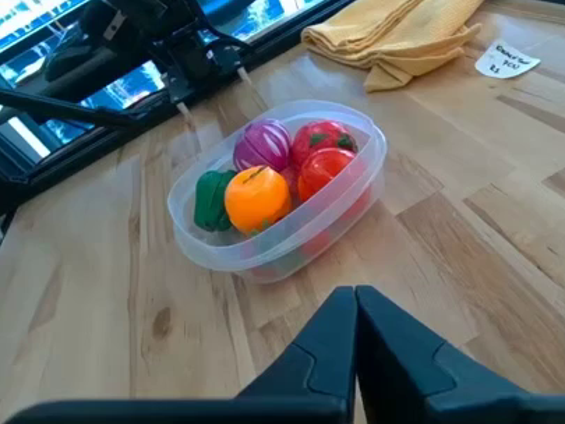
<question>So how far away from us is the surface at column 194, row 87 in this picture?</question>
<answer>around 28.2 inches</answer>
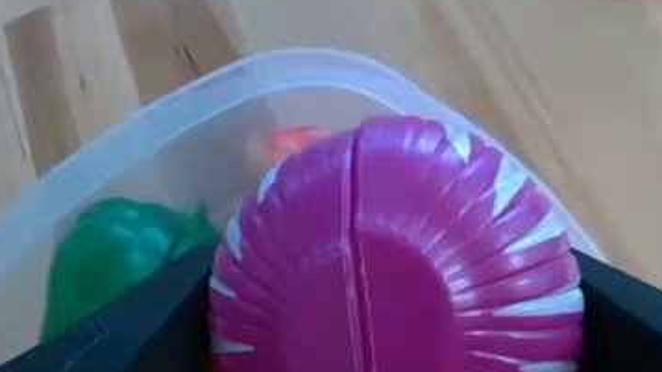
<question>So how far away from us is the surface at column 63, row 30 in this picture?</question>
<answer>around 9.3 inches</answer>
